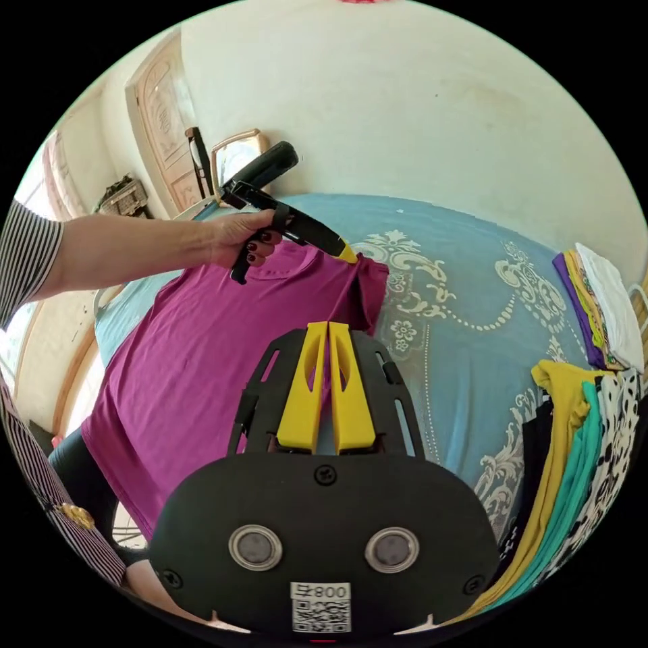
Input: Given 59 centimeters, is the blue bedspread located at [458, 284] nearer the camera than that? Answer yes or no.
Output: Yes
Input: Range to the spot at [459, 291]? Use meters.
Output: 0.316 meters
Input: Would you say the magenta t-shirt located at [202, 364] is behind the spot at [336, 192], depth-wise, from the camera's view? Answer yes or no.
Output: No
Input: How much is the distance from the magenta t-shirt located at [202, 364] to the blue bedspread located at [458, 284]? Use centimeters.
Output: 51.3 centimeters
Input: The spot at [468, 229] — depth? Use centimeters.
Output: 44.7 centimeters
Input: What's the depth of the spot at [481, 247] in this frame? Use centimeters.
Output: 39.1 centimeters
